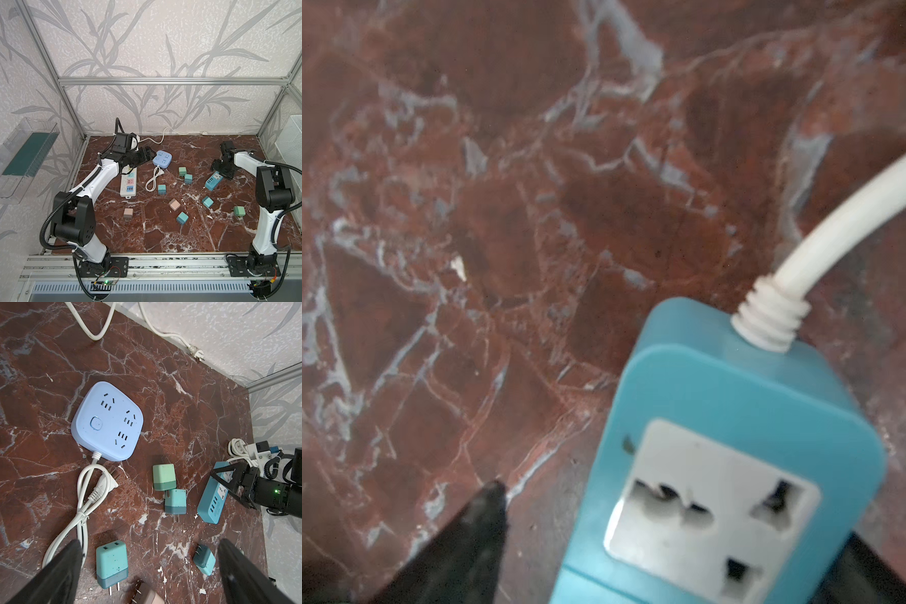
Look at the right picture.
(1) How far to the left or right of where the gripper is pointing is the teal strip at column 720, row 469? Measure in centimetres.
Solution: 1.6 cm right
